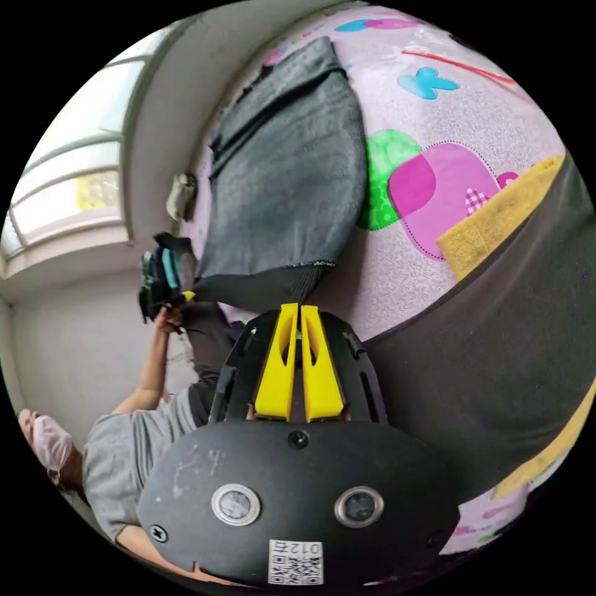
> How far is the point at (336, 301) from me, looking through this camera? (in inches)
10.9 inches
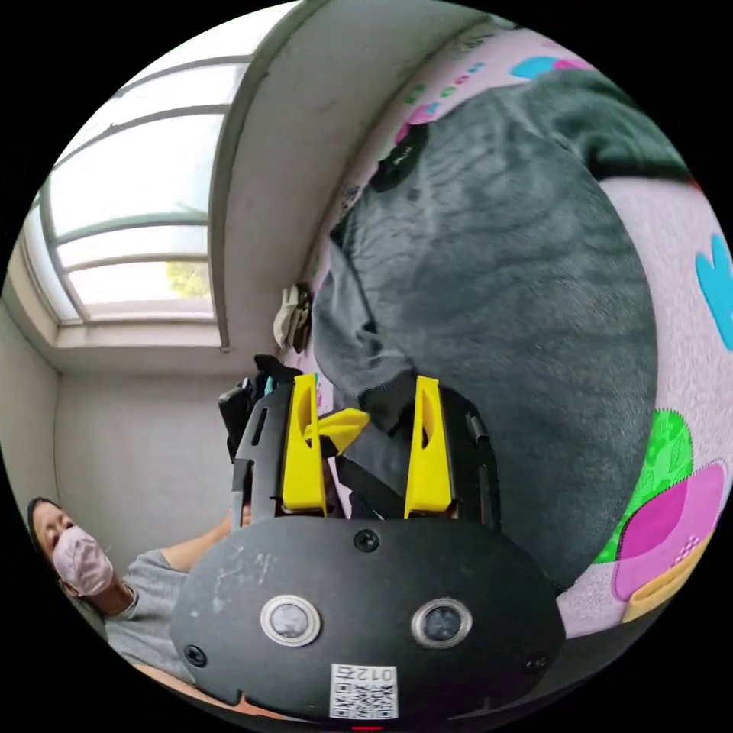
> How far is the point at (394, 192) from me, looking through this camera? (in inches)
13.1 inches
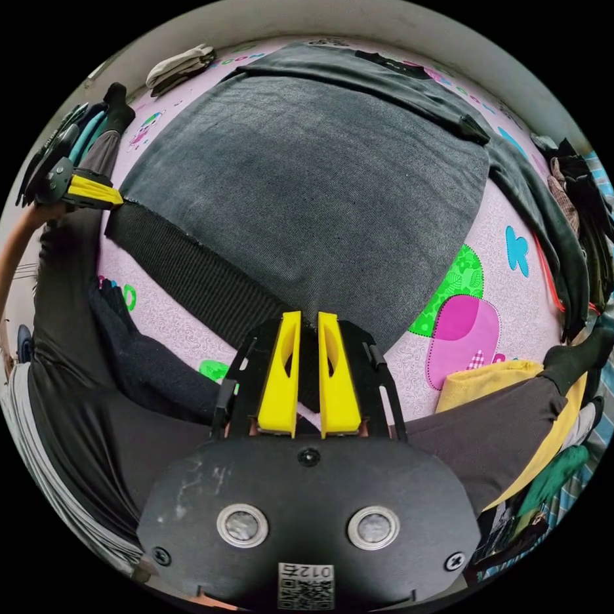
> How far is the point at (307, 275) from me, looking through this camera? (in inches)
7.9 inches
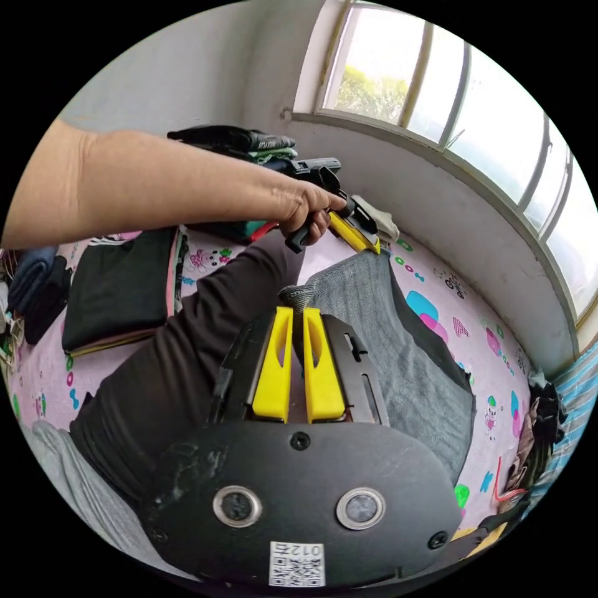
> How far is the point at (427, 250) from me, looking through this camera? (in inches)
38.3 inches
